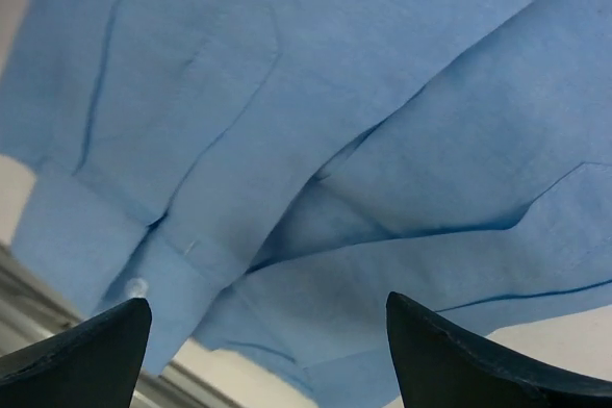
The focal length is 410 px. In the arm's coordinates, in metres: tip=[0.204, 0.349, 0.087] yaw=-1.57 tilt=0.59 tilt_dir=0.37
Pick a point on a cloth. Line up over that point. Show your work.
Cloth: at (263, 167)
Going straight down, the gripper lands at: (296, 256)
Gap right in the image ≈ -0.014 m
Gap up in the image ≈ 0.042 m
Image right, in the arm's axes = (cos(yaw), sin(yaw)) = (cos(-1.57), sin(-1.57)) = (0.001, -1.000)
Image up, in the arm's axes = (-sin(yaw), cos(yaw)) = (1.000, 0.001)
Move = gap right × image right + gap up × image up = -0.014 × (0.001, -1.000) + 0.042 × (1.000, 0.001) = (0.042, 0.014) m
Target = tip + move = (0.204, 0.349) + (0.042, 0.014) = (0.246, 0.363) m
Distance to move = √(0.042² + 0.014²) = 0.044 m
Lined up to begin with (within 0.02 m)? 0.044 ≥ 0.02, so no
